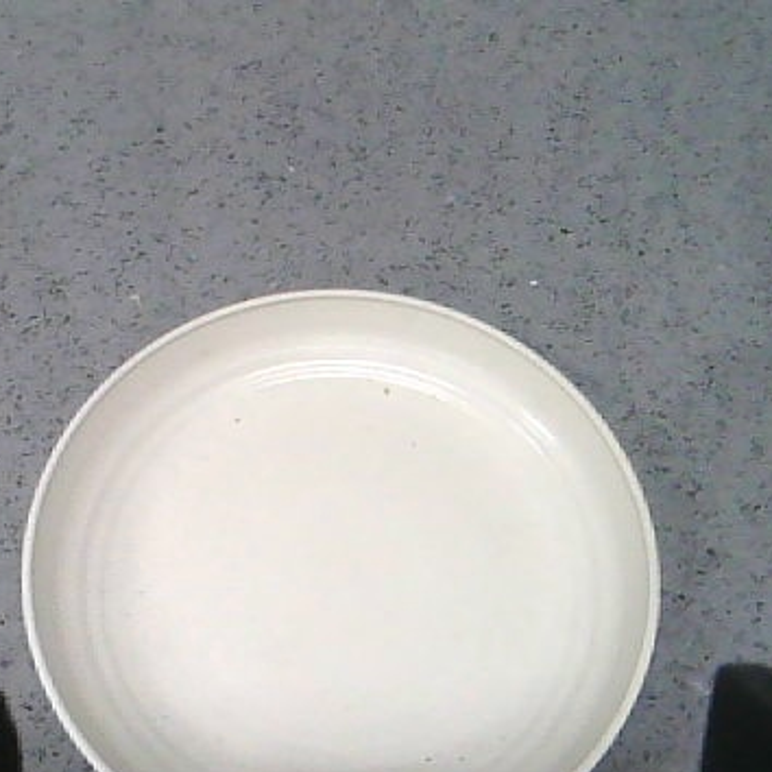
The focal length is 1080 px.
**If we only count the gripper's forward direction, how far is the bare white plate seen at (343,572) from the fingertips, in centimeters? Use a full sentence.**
Along the gripper's pointing direction, the bare white plate seen at (343,572) lies ahead of the fingertips by 21.1 centimeters.

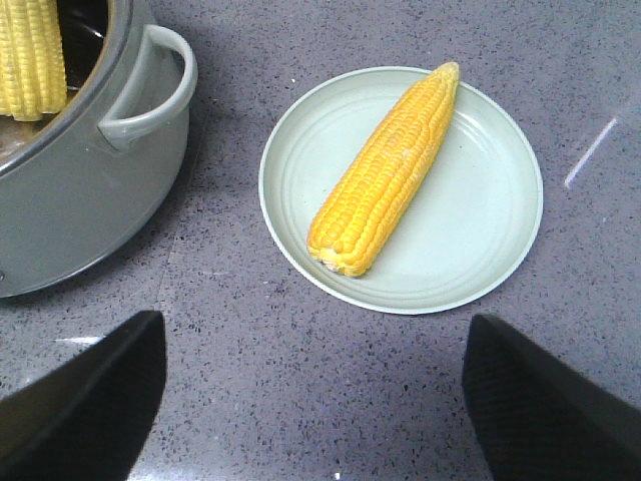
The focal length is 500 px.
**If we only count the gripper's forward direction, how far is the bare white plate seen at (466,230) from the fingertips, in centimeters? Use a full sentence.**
Along the gripper's pointing direction, the bare white plate seen at (466,230) lies ahead of the fingertips by 22.3 centimeters.

